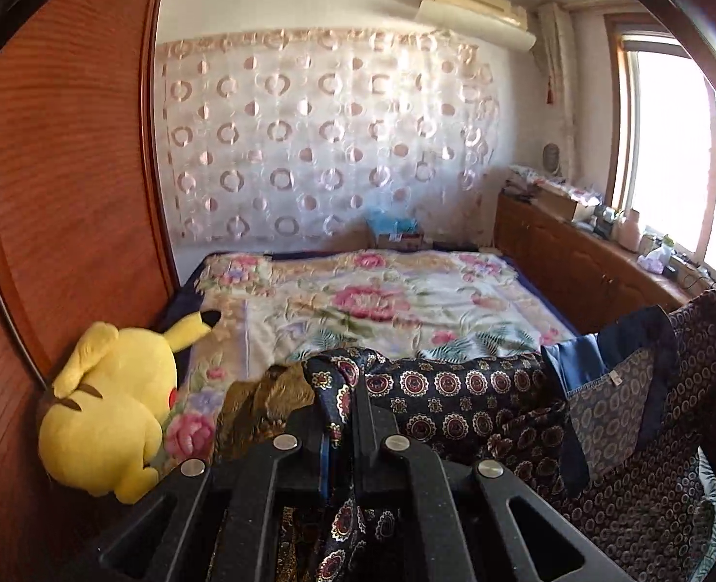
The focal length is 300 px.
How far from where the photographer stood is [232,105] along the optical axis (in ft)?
4.714

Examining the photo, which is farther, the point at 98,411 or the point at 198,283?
the point at 198,283

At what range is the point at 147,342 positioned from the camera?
0.467 m

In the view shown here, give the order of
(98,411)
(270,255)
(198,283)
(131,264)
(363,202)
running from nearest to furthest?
(98,411), (131,264), (198,283), (270,255), (363,202)

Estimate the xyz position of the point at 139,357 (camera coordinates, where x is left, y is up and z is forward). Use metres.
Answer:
(0.398, -0.116, 0.433)

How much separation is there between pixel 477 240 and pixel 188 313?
198.6cm

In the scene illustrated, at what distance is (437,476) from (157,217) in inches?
43.50

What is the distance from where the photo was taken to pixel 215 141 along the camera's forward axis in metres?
1.519

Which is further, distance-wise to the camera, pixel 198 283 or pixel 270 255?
pixel 270 255

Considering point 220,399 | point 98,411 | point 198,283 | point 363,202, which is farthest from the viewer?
point 363,202

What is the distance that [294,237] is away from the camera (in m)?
1.920

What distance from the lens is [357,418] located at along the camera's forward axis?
0.284ft

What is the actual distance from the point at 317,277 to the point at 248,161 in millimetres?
1003

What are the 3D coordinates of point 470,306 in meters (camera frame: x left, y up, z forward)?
(-0.413, -0.051, 1.049)

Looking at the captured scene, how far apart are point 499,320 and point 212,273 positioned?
1089 mm

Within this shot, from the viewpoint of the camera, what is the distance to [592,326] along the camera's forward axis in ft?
4.105

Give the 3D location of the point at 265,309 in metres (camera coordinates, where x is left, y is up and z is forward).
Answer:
(0.304, -0.059, 0.952)

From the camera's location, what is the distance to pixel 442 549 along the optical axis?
3.8 centimetres

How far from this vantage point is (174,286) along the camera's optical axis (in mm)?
992

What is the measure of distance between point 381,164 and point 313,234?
64.5 cm

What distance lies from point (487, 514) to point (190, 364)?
725mm

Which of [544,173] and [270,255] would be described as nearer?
[270,255]

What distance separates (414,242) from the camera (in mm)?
1808
